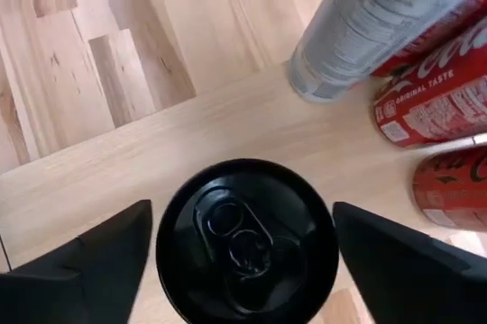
In the left-right direction, how far is the red can at pixel [439, 104] from the fingers? In metres, please. No need to be exact. Use signs: + is right. +0.13
I want to point straight at the red can at pixel [439, 104]. In my camera view, up or down? up
From this vantage point, how far off is the tall can at pixel [460, 176]? In metres, please. No need to be exact. 0.20
On which side, left or right, of the fingers is the tall can at pixel [460, 176]? right
Would the hand remain short of the red can at pixel [439, 104] following a 0.039 m forward move along its axis? True or false? True
